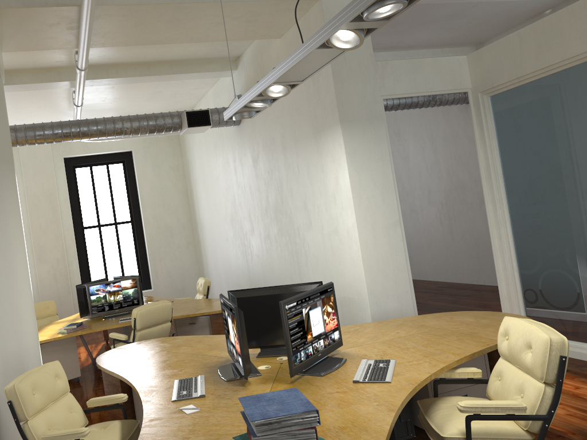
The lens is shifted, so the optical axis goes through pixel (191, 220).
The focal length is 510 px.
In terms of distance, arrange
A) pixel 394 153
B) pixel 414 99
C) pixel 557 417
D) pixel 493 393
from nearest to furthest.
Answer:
pixel 493 393
pixel 557 417
pixel 414 99
pixel 394 153

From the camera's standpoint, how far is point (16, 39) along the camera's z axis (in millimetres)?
5412

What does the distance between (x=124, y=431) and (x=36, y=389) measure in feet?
2.27

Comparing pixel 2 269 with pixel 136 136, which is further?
pixel 136 136

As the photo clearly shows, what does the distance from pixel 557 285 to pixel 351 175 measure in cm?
241

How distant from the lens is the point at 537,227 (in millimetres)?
5447

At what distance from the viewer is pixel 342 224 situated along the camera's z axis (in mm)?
5715

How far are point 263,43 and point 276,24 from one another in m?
0.98

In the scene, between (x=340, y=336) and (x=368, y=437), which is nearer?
(x=368, y=437)

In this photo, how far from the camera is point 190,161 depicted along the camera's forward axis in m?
11.5

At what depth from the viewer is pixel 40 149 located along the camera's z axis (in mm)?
11172

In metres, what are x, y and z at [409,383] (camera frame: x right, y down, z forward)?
(1.31, 0.99, 3.07)

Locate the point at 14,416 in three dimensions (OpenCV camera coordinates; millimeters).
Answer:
(-1189, 1312, 3396)

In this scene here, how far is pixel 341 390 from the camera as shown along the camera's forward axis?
123 inches

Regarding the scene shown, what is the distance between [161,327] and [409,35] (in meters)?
6.00

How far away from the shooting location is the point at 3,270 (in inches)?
190

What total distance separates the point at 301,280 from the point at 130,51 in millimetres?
3927

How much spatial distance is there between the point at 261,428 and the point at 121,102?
8.06 meters

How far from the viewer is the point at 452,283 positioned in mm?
10551

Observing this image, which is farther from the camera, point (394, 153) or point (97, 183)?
point (97, 183)

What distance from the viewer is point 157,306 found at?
21.2ft

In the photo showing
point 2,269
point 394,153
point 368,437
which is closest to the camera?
point 368,437

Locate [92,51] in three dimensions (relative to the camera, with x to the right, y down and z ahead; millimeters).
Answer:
(-1341, -2265, 6822)
